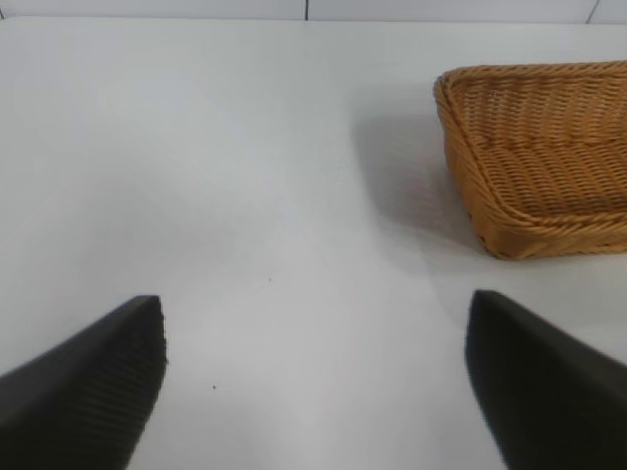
**Question:** Locate the basket and estimate the distance from the camera (millimeters). Don't guess: give 'can't see it' if it isn't shown.
**Answer:** (540,160), 511 mm

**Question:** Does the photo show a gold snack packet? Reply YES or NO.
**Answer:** NO

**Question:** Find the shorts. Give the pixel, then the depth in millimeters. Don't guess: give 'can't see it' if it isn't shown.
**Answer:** can't see it

